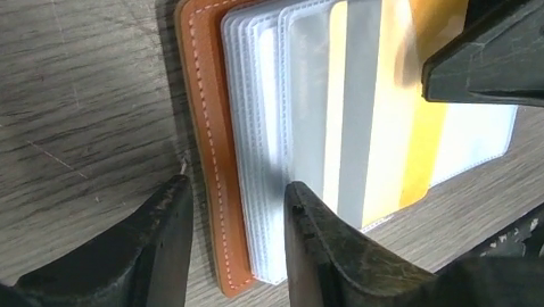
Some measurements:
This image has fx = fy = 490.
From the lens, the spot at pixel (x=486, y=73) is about 0.14 metres away.
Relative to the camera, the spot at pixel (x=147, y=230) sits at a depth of 0.10 metres.
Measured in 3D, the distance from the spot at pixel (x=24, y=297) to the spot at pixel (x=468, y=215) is 0.25 metres.
